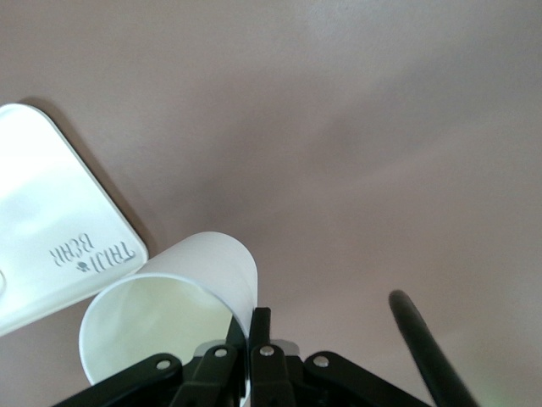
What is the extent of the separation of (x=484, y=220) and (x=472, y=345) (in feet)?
0.594

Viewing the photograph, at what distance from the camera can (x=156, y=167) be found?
13.57 inches

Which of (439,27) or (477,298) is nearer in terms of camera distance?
(439,27)

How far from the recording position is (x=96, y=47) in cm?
30.0

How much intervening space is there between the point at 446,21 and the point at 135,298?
31.8cm

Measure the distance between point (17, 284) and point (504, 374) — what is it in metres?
0.649

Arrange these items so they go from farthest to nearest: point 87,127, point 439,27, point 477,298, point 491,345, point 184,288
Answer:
point 491,345 > point 477,298 > point 87,127 > point 439,27 > point 184,288

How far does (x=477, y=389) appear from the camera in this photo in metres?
0.449

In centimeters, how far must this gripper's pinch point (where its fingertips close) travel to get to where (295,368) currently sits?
5.4

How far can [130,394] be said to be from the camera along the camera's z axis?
9.5cm

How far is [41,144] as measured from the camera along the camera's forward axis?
0.337 metres

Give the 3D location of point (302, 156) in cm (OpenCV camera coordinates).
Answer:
(3.0, -4.9, 33.1)

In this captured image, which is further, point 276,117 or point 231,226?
point 231,226

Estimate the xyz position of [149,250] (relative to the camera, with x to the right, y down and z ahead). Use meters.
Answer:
(-0.146, 0.054, 0.388)

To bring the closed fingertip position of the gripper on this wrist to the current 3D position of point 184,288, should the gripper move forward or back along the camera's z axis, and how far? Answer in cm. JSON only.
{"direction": "forward", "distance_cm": 4.3}

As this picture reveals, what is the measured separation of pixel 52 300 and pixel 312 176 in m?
0.369

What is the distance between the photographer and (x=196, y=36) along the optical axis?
0.292 meters

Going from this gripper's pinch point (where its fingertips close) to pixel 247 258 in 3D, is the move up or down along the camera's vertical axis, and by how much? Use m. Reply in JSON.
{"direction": "up", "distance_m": 0.027}

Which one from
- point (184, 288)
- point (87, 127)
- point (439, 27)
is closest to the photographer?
point (184, 288)

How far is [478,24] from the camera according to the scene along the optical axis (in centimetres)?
27.6

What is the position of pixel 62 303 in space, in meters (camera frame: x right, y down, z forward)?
(-0.274, 0.128, 0.422)

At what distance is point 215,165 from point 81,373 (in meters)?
0.397

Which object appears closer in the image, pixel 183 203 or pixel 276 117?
pixel 276 117

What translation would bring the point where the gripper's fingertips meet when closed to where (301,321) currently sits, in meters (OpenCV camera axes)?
(0.047, 0.089, 0.254)

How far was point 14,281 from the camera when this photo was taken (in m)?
0.413

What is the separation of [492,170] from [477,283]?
0.454 ft

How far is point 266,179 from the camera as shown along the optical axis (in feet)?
1.126
